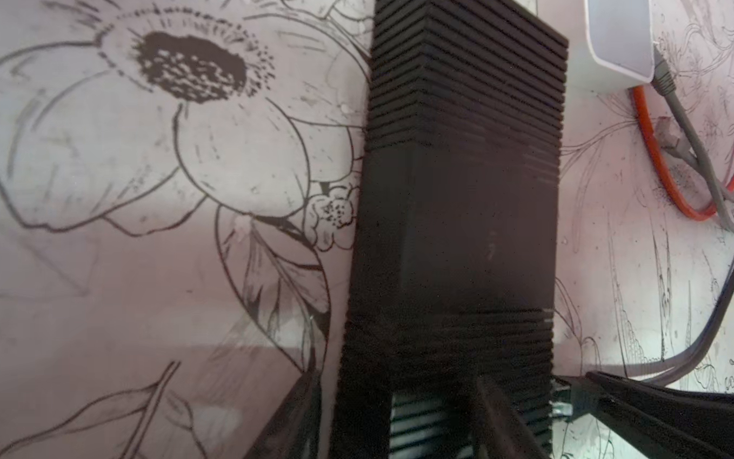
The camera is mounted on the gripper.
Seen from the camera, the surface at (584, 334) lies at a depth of 179 mm.
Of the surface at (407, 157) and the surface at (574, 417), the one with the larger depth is the surface at (574, 417).
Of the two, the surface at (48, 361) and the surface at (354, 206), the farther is the surface at (354, 206).
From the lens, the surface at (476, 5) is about 96 mm away.
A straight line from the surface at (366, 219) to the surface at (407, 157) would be 21 mm long.
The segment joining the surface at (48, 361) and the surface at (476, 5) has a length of 125 mm.
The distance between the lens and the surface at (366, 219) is 104 mm.
